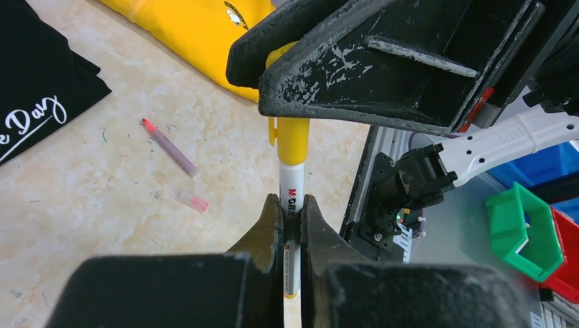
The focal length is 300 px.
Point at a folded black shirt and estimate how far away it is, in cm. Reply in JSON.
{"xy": [35, 89], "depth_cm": 33.0}
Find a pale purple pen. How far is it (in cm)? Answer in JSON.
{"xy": [171, 147], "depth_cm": 40.1}
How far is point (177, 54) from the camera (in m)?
0.483
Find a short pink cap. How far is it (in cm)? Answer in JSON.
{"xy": [192, 201], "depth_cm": 38.8}
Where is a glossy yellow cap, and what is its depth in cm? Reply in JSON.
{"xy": [292, 140], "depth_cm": 9.9}
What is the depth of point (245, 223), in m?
0.416
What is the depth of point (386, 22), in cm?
8.6
